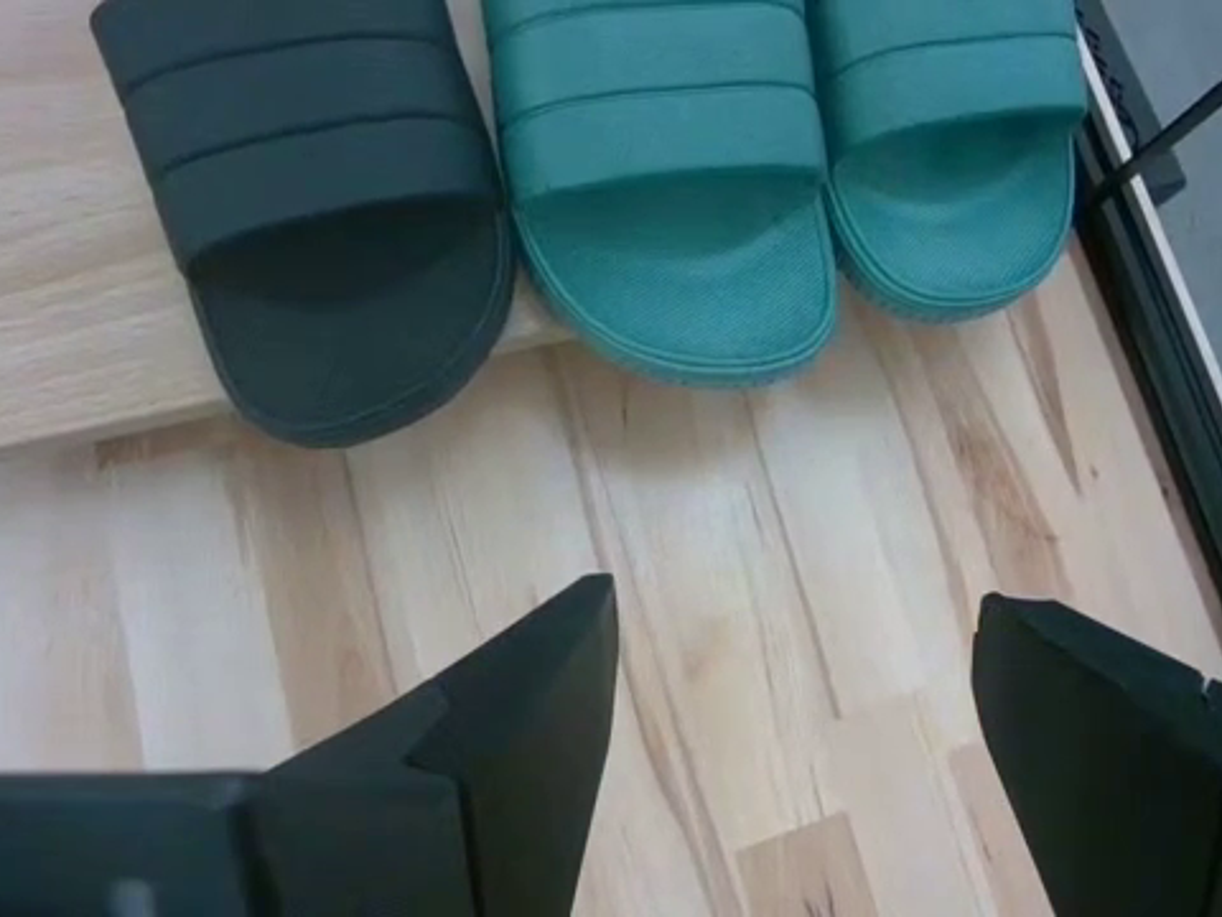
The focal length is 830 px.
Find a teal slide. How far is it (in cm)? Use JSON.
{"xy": [658, 113], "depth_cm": 24.0}
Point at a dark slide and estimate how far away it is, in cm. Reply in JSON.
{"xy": [319, 164], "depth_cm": 22.1}
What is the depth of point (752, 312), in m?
0.260
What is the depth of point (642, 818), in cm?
28.8
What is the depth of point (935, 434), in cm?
34.0
